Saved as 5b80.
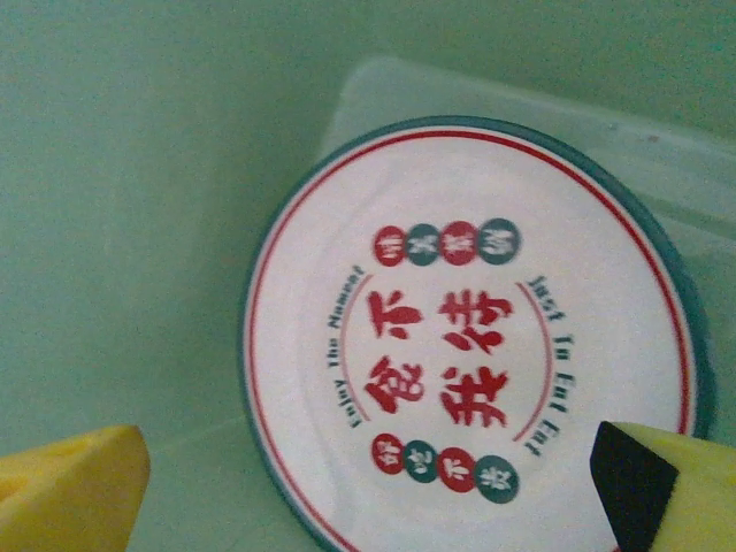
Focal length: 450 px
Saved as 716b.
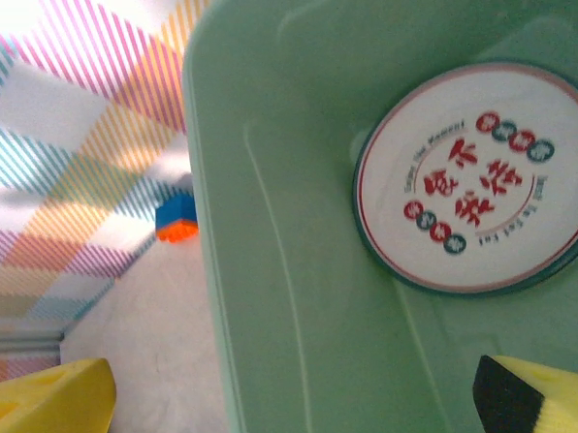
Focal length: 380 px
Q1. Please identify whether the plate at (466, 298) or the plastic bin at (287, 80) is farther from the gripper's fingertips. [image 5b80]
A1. plastic bin

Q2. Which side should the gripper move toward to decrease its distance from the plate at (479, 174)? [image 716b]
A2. right

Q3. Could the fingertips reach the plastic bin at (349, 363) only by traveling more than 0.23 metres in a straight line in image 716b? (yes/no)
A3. No.

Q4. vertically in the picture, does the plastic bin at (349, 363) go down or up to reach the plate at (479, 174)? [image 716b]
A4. up

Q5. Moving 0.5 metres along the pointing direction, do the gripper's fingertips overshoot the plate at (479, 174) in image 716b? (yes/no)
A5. Yes.

